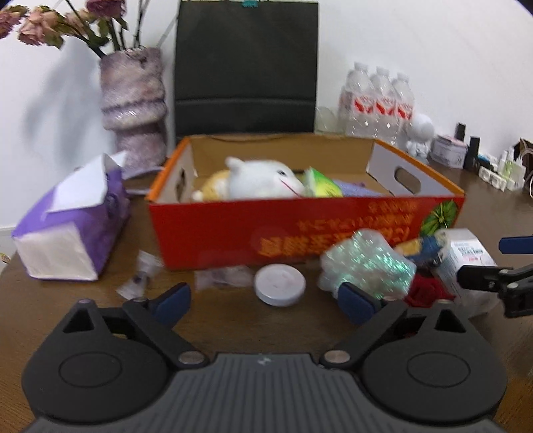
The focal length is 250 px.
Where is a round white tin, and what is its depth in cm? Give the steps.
Location: (279, 284)
Endpoints: (253, 285), (305, 285)
Size in the image = 305 - 253 = 52 px
Actual size ~ 4.1 cm
Distance = focal length * actual size / size in the image = 250 * 4.1 / 52 = 19.7 cm
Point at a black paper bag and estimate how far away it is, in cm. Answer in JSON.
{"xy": [246, 67], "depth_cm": 36.0}
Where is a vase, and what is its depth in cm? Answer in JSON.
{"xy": [134, 103], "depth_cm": 34.6}
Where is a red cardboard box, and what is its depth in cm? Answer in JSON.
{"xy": [299, 229], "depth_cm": 20.0}
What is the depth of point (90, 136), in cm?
45.7
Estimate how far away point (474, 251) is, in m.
0.169
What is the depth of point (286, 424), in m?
0.037
